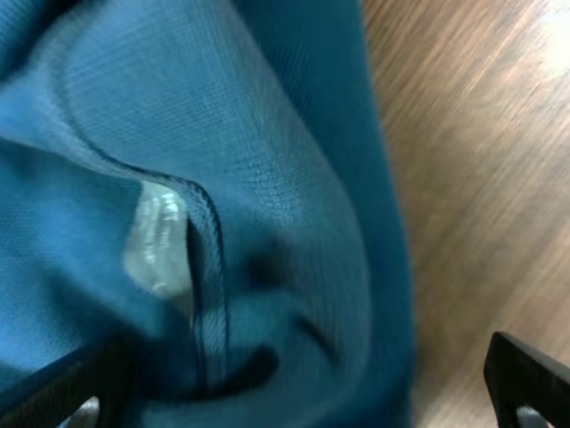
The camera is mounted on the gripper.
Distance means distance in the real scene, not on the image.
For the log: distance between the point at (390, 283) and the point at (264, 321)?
40 mm.
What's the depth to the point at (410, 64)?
121 mm.
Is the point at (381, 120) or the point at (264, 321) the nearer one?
The point at (264, 321).
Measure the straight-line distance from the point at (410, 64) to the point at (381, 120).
20 mm.
